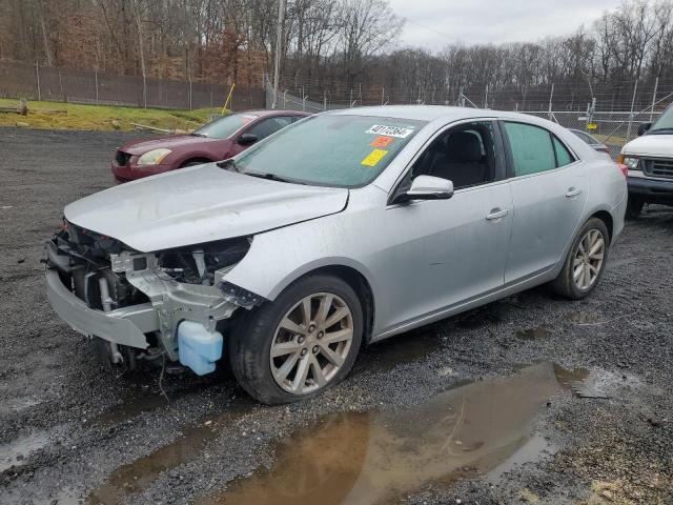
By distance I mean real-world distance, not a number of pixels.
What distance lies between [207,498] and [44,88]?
3465 cm

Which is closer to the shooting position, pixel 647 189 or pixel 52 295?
pixel 52 295

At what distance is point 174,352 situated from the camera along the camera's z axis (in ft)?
9.30

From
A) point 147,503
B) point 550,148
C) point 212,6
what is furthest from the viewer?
point 212,6

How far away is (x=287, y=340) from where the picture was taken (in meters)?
3.04

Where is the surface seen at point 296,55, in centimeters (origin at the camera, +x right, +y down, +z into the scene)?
(-407, -1982, 5541)

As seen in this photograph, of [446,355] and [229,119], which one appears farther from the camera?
[229,119]

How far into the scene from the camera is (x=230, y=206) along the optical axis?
3.04 m

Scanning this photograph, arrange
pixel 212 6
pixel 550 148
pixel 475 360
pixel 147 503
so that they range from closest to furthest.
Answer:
pixel 147 503 → pixel 475 360 → pixel 550 148 → pixel 212 6

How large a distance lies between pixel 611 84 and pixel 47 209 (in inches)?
1379

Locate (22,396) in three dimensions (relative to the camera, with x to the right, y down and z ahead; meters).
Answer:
(-1.77, 0.81, 3.11)

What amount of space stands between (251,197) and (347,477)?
5.27 feet

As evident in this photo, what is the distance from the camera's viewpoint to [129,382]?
10.8ft

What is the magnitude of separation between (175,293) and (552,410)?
2.25 metres

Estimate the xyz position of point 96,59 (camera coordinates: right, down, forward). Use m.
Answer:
(-20.57, -16.52, 47.19)

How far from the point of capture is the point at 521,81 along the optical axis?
46.0 metres

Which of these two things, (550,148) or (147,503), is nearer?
(147,503)

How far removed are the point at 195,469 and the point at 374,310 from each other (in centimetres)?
135

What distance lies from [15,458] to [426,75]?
164 ft

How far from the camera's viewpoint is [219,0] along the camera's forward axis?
163ft

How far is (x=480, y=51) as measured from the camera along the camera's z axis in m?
57.2

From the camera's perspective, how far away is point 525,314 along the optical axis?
472 centimetres

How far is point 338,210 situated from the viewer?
10.3 ft
